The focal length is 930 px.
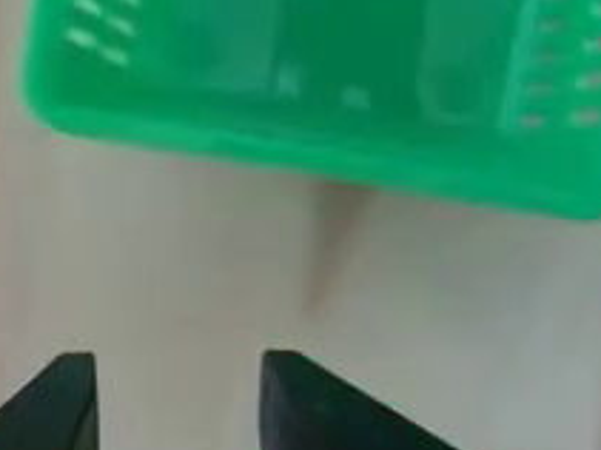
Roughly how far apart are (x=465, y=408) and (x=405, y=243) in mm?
44

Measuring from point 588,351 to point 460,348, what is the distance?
3.0cm

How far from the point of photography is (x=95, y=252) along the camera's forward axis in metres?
0.24

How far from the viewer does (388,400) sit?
0.794ft

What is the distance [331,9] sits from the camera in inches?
9.26

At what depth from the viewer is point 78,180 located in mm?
235

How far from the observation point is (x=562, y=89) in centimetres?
23.1

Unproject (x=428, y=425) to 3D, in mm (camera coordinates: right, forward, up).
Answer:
(31, 243, -51)

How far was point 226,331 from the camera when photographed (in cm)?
23.9

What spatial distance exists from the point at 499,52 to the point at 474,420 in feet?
0.30

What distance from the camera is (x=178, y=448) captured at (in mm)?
240

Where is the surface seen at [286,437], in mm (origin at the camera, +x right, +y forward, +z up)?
(-2, 94, -21)

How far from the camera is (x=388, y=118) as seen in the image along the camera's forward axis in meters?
0.24

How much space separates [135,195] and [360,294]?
0.204 ft

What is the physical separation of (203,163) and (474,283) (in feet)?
0.24

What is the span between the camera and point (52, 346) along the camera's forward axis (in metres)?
0.24

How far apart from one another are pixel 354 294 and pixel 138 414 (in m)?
0.06

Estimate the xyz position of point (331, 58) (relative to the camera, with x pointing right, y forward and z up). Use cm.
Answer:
(0.6, 23.6, 4.1)
